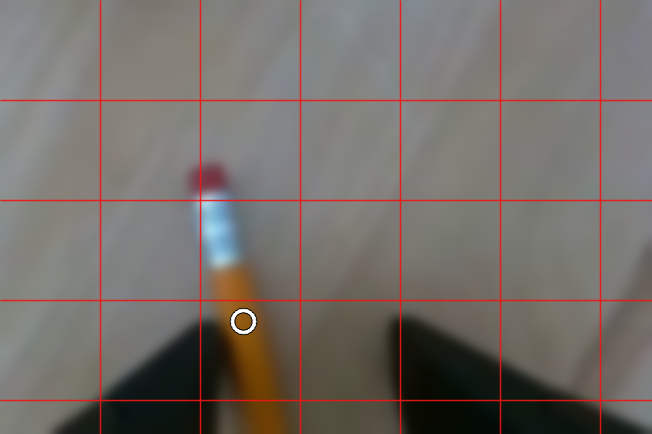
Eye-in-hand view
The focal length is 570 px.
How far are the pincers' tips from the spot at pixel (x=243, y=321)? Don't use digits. one inch
